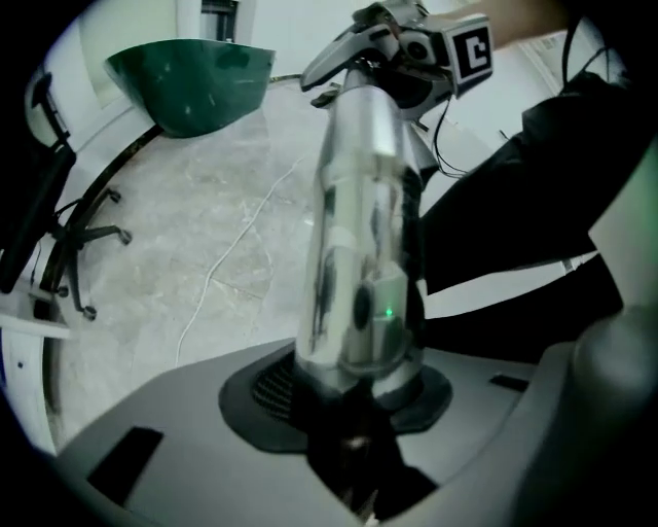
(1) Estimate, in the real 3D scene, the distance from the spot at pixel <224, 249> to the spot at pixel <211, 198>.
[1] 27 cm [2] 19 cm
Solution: 1
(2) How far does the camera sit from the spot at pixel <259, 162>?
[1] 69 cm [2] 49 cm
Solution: 1
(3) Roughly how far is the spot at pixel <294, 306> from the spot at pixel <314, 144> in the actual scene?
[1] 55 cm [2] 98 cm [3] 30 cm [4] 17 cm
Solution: 2
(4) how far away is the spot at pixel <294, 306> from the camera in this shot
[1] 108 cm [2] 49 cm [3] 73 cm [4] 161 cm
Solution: 2
